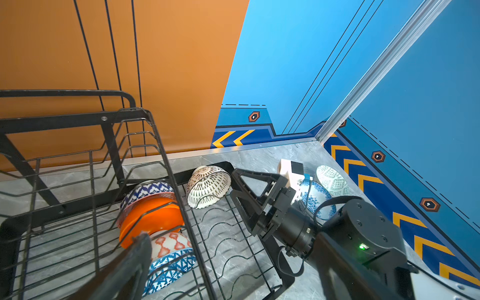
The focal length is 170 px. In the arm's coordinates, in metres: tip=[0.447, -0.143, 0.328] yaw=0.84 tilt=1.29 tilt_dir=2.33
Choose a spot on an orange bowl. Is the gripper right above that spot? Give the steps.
Orange bowl: pixel (164, 219)
Where the gripper would land: (209, 273)
Gap right in the picture ~ -0.060 m
Gap up in the picture ~ 0.102 m
Picture right, in the arm's axes = (cos(yaw), sin(yaw)) = (cos(0.84), sin(0.84)) = (0.667, 0.745)
Picture up, in the arm's axes = (-sin(yaw), cos(yaw)) = (-0.745, 0.667)
Move = gap right * picture right + gap up * picture up = -0.060 * (0.667, 0.745) + 0.102 * (-0.745, 0.667) = (-0.116, 0.023) m
New position = tip + move = (0.447, -0.143) + (-0.116, 0.023) = (0.331, -0.120) m
Distance to move = sqrt((-0.116)**2 + 0.023**2) = 0.118 m
Lined up (within 0.02 m)? 0.118 >= 0.02, so no
